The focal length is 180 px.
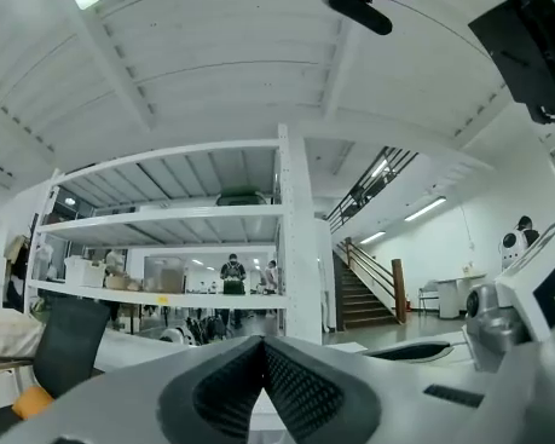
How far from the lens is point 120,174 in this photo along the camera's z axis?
41.58 inches

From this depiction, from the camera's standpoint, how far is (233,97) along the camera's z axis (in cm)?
166.1

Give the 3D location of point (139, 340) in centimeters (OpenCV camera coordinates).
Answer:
(-104.3, 87.7, 97.8)

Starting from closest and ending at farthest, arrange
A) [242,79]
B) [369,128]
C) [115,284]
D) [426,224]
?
[115,284] < [242,79] < [369,128] < [426,224]

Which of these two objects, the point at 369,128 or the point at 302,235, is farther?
the point at 369,128

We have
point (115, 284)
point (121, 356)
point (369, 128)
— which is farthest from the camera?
point (369, 128)

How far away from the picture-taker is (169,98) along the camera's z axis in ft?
5.017

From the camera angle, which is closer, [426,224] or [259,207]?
[259,207]

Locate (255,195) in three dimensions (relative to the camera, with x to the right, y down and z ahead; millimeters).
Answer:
(-128, -160, 1087)

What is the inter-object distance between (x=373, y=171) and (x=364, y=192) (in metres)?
0.684

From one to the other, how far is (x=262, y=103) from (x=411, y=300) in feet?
15.931

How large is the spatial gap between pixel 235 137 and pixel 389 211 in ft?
13.033

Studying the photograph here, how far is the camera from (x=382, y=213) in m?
4.363

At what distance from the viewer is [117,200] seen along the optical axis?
4.449 feet

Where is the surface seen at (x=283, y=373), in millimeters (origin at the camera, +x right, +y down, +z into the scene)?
(5, 79, 77)

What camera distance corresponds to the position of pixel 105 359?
1.834 ft

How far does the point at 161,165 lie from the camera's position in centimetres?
106.6

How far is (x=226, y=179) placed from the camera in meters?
1.314

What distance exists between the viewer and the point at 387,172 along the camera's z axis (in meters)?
3.770

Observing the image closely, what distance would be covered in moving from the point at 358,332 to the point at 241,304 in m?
2.813

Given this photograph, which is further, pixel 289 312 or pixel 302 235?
pixel 302 235

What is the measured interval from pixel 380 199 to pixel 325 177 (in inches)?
136.72

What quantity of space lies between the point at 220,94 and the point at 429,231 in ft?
15.087
